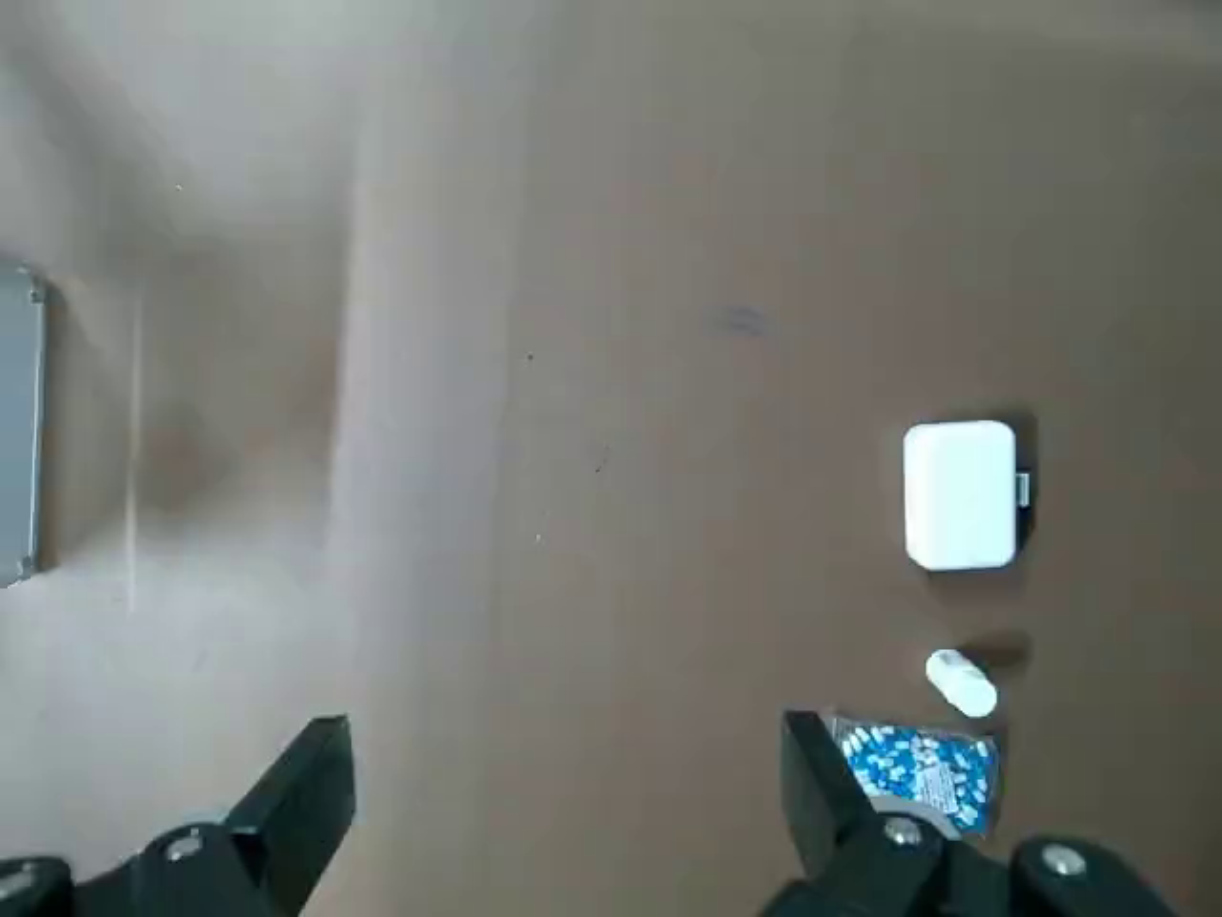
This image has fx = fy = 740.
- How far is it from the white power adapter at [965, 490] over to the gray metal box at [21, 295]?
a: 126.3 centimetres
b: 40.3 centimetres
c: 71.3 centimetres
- c
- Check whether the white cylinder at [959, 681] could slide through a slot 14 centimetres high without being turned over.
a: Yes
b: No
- a
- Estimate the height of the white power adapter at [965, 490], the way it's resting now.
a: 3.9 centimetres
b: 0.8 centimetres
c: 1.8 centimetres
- a
